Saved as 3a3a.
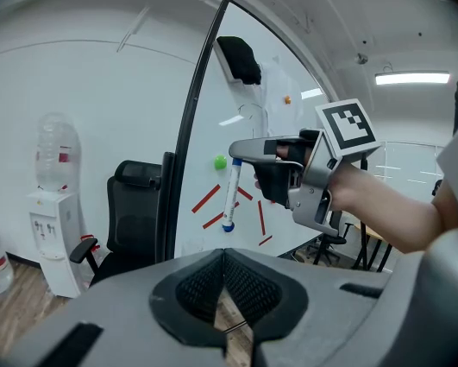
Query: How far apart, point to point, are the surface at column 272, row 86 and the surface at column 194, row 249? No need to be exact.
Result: ~0.49 metres
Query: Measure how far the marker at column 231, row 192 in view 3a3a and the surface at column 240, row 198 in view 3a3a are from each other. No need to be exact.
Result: ~0.12 metres
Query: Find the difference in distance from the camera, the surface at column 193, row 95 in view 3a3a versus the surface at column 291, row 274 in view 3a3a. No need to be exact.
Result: ~0.16 metres
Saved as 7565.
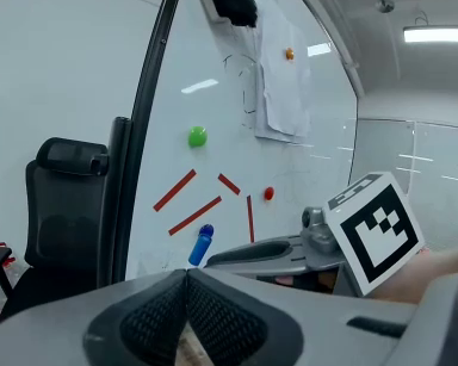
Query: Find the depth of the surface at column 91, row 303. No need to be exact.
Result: ~0.05 metres
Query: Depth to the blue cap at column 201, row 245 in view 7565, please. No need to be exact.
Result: ~0.21 metres
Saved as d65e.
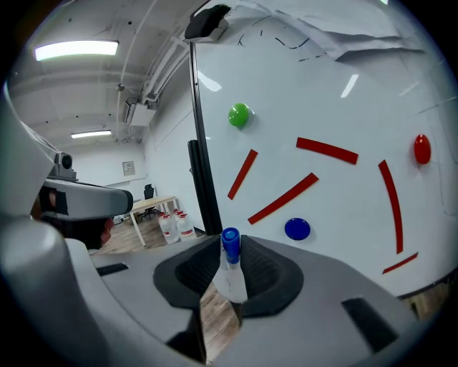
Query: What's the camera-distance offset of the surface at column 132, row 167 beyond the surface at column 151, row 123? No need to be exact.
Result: ~0.60 metres
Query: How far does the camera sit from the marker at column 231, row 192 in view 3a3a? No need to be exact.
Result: ~0.21 metres
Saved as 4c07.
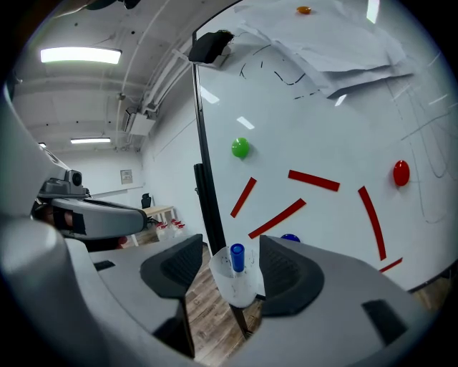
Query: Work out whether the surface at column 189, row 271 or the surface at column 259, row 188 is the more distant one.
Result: The surface at column 259, row 188
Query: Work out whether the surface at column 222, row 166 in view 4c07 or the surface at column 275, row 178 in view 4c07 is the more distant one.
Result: The surface at column 222, row 166 in view 4c07
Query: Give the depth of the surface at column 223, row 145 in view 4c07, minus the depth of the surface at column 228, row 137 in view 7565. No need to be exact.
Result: -0.11 metres
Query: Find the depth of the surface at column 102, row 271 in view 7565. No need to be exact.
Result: ~0.18 metres
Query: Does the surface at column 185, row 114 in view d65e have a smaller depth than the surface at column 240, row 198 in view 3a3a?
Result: No
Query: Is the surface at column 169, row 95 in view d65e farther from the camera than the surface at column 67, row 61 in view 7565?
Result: Yes
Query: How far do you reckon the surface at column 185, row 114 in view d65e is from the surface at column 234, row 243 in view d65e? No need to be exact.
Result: ~2.10 metres
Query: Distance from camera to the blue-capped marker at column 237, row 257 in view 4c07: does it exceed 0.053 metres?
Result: Yes
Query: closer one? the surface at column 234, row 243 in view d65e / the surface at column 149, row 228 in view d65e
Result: The surface at column 234, row 243 in view d65e
